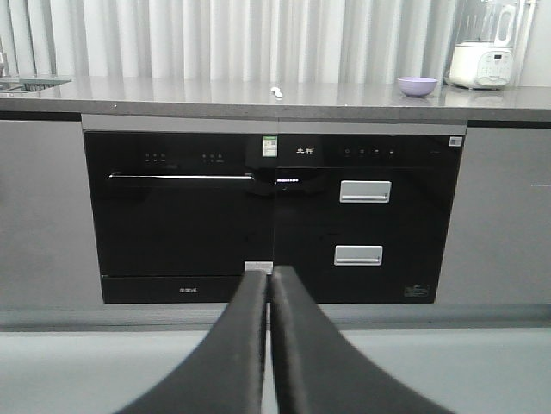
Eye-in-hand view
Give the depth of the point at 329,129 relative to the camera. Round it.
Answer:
That's 1.3 m.
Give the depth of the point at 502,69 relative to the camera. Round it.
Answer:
That's 1.7 m.
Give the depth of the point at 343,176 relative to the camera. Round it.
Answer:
That's 1.3 m.
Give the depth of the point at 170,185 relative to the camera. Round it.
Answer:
That's 1.3 m.
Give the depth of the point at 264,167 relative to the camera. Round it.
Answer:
That's 1.3 m.
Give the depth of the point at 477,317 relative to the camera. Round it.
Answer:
That's 1.6 m.
